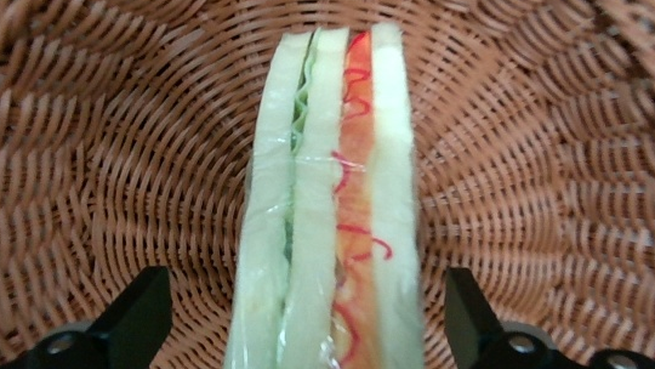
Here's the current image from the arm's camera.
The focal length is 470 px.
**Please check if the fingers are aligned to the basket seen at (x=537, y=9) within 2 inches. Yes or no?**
No

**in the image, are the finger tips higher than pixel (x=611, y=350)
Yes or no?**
Yes.

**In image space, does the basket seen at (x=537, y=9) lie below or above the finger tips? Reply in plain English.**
The basket seen at (x=537, y=9) appears above the finger tips in the photo.

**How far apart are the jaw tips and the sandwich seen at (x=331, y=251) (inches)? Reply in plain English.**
Measured from the fingertips, the sandwich seen at (x=331, y=251) is 1.7 inches away.

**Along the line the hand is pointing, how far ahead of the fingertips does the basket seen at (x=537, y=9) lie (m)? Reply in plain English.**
In the gripper's forward direction, the gap from the tips to the basket seen at (x=537, y=9) measures 0.024 meters.

